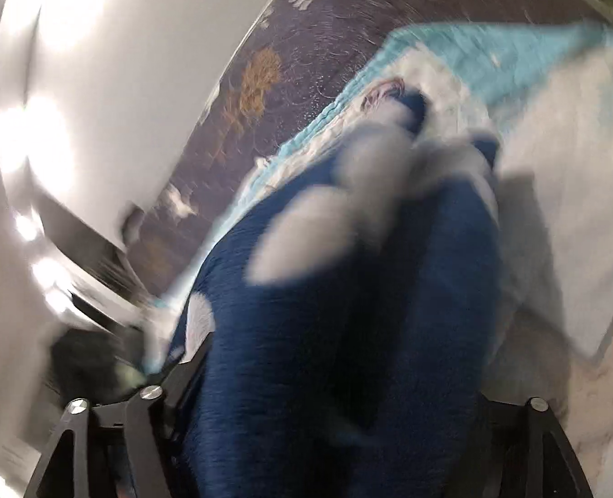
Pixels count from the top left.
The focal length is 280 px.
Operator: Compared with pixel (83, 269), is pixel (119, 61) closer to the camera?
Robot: yes
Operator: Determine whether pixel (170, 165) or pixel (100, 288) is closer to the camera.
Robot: pixel (170, 165)
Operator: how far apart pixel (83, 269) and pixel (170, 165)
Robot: 262.0 centimetres
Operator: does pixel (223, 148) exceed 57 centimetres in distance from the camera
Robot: yes
